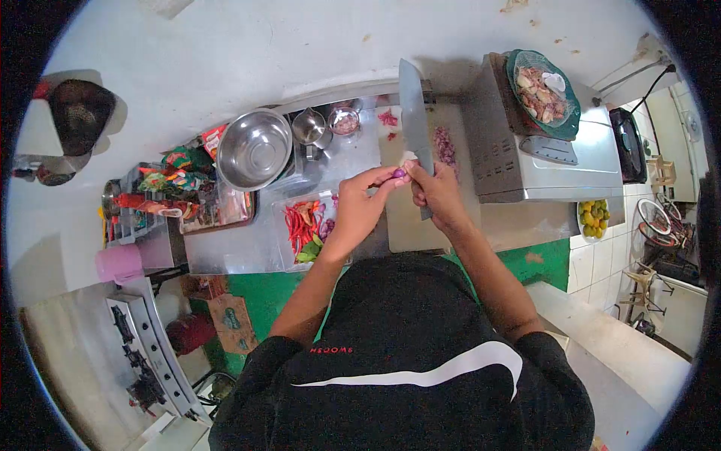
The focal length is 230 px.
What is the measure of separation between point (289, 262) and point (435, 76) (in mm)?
695

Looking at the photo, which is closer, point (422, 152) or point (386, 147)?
point (422, 152)

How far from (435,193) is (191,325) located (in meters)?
2.151

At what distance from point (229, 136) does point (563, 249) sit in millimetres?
2159

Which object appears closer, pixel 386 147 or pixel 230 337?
pixel 386 147

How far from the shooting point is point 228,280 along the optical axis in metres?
1.498

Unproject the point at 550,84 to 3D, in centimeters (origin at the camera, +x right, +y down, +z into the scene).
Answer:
(40.9, -31.3, 29.3)

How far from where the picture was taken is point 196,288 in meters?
1.446

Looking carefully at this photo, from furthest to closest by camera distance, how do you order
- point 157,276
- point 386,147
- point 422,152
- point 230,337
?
point 230,337
point 157,276
point 386,147
point 422,152

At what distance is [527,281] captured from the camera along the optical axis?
1355mm

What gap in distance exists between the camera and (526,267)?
1.318 metres

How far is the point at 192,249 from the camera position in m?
0.739

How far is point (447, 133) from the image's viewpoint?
60.3cm

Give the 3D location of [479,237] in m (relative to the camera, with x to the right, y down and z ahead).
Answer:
(0.183, 0.012, 0.324)

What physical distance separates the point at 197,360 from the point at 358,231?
2334 millimetres

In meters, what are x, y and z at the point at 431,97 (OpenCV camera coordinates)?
(0.207, -0.387, 0.572)

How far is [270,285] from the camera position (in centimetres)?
150.4

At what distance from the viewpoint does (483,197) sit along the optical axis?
0.574 meters

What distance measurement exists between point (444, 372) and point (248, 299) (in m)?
1.669

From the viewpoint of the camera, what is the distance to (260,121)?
21.18 inches

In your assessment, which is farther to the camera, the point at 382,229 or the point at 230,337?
the point at 230,337

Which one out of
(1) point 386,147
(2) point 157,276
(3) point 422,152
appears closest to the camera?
(3) point 422,152

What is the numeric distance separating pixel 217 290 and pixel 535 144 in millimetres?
1942
